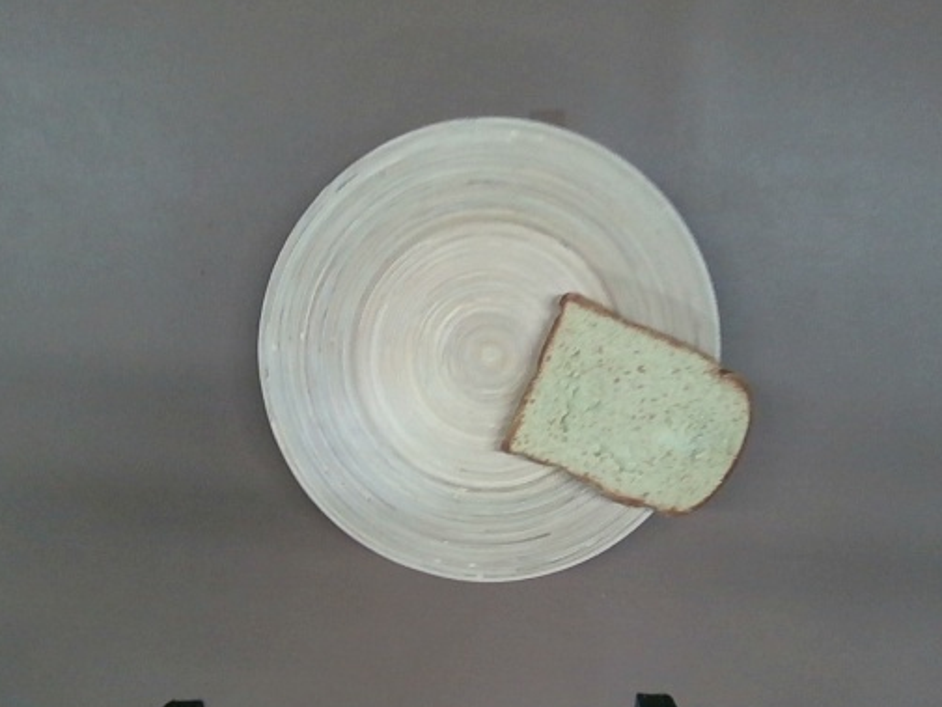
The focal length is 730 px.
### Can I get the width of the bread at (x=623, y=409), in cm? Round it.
14 centimetres

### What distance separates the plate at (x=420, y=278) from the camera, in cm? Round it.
49 centimetres

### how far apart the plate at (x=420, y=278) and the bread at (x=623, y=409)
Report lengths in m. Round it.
0.16 metres

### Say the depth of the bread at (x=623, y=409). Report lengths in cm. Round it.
47 centimetres

